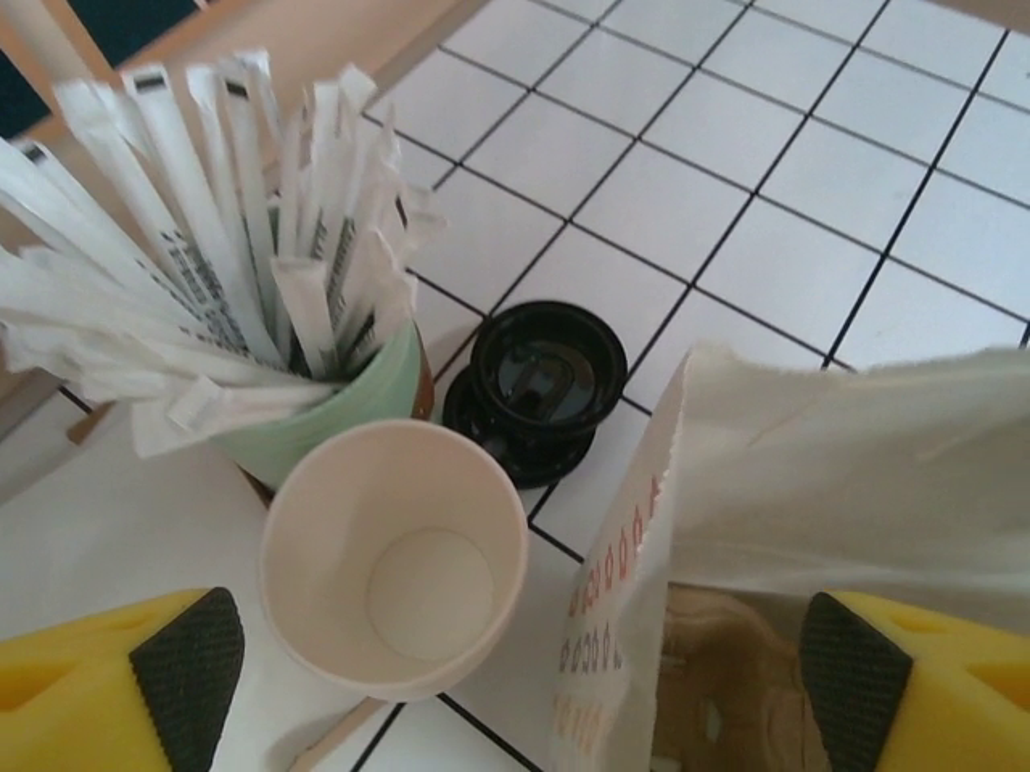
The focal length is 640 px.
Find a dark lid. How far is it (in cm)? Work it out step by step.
Location: (549, 369)
Opposite edges: (472, 369), (626, 369)
Span in the image = 626 - 472 = 154 px
Actual span: about 8.8 cm
Distance = focal length * actual span / span in the image = 640 * 8.8 / 154 = 36.6 cm
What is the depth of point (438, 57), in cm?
54.3
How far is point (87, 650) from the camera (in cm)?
7.3
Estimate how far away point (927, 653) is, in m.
0.071
